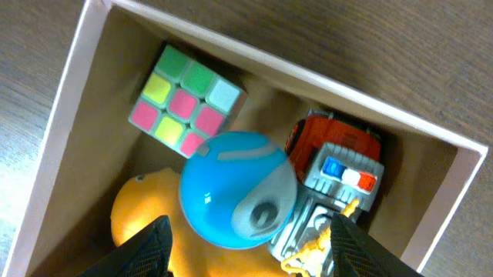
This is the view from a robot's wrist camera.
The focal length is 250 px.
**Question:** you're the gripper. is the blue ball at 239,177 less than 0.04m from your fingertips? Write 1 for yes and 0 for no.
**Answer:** 1

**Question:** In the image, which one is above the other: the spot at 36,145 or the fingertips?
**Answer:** the spot at 36,145

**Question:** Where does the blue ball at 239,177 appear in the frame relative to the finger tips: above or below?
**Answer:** above

